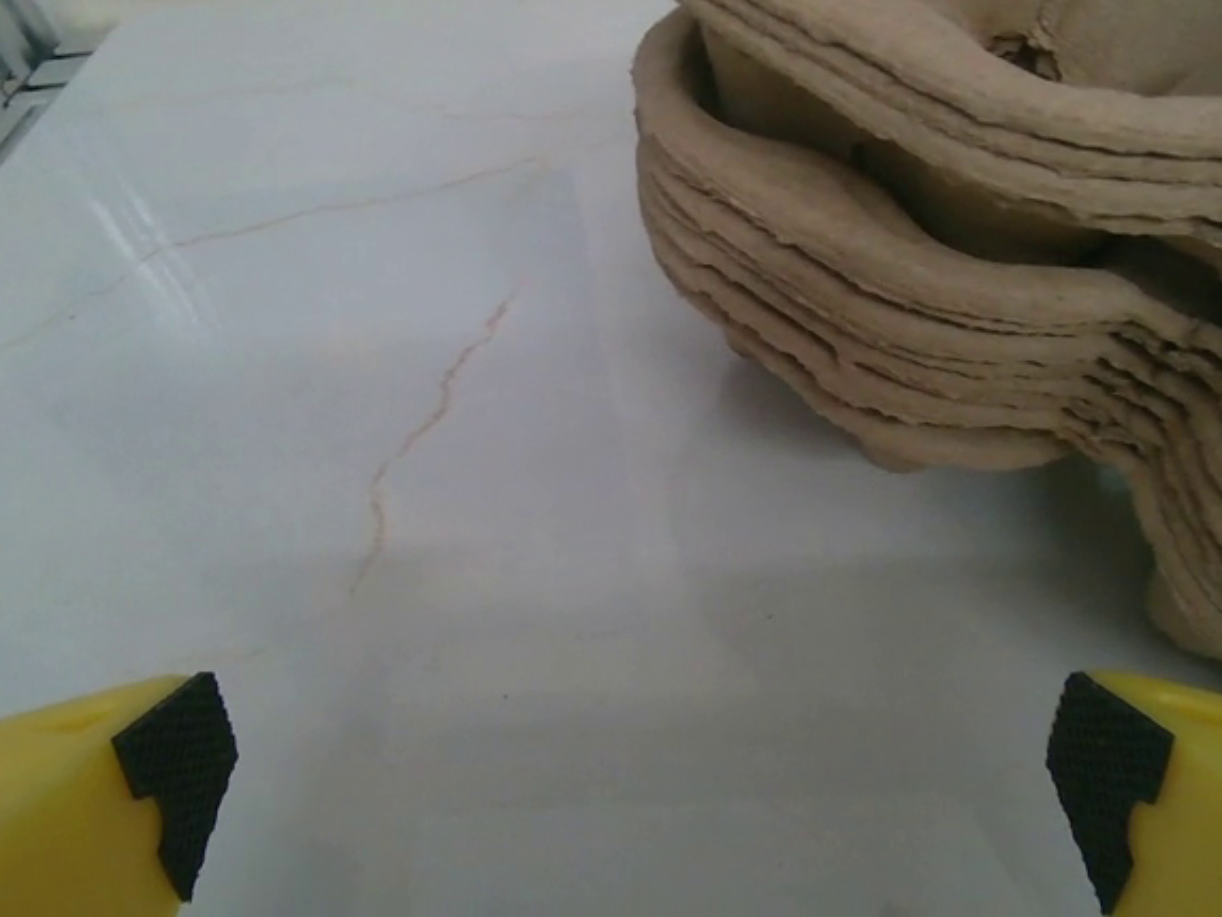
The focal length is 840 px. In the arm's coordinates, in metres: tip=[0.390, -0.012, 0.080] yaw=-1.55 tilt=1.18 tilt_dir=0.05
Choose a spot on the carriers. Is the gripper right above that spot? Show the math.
Carriers: pixel (960, 216)
Where the gripper would land: (664, 863)
Offset right in the picture ≈ 0.047 m
Offset up in the picture ≈ 0.059 m
Picture right, in the arm's axes = (cos(yaw), sin(yaw)) = (cos(-1.55), sin(-1.55)) = (0.021, -1.000)
Picture up, in the arm's axes = (-sin(yaw), cos(yaw)) = (1.000, 0.021)
Move = offset right × picture right + offset up × picture up = 0.047 × (0.021, -1.000) + 0.059 × (1.000, 0.021) = (0.060, -0.046) m
New position = tip + move = (0.390, -0.012) + (0.060, -0.046) = (0.450, -0.058) m
Distance to move = √(0.060² + (-0.046)²) = 0.076 m
Lined up (within 0.02 m)? 0.076 ≥ 0.02, so no
